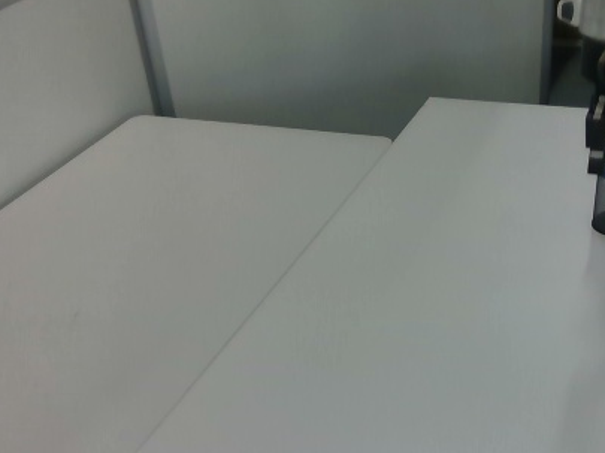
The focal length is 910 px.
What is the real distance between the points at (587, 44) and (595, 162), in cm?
15.3
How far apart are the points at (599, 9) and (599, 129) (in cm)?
14.2
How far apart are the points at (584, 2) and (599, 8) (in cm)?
2.6
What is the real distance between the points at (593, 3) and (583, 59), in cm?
7.3
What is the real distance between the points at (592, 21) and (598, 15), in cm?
1.1
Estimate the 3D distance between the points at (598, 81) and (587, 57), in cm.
3.2
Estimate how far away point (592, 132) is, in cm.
115.2
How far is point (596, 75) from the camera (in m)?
1.132
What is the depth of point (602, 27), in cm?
109.3
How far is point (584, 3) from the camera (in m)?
1.102
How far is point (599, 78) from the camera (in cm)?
113.2
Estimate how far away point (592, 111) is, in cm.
117.4
